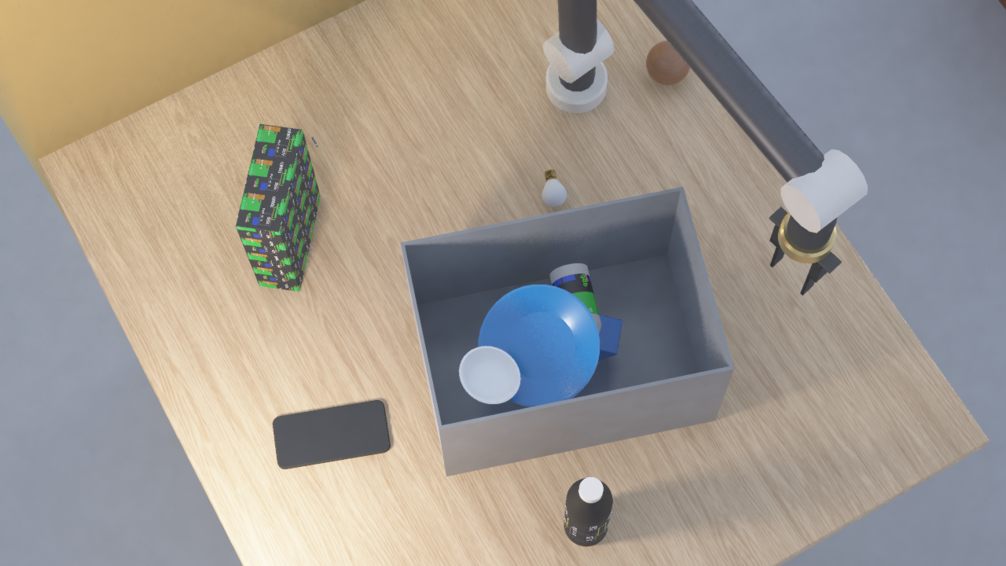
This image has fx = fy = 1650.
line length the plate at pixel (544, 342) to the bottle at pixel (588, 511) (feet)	0.8
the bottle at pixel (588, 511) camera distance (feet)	6.8
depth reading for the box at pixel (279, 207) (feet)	7.2
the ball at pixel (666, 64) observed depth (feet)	8.0
